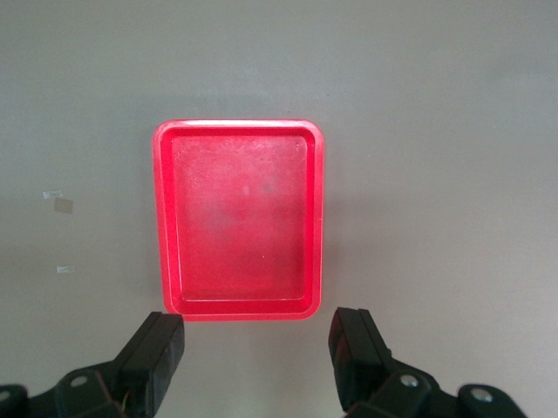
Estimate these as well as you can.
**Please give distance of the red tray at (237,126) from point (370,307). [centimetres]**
Roughly 39.2 cm

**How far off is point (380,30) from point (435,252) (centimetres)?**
Roughly 37.9 cm

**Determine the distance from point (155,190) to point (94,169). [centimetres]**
Roughly 11.5 cm

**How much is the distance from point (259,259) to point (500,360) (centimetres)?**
Roughly 49.9 cm

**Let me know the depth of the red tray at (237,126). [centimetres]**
Roughly 51.9 cm

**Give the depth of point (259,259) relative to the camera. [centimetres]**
Roughly 58.3 cm

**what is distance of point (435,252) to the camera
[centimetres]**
Roughly 59.0 cm

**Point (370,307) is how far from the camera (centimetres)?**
Roughly 60.8 cm

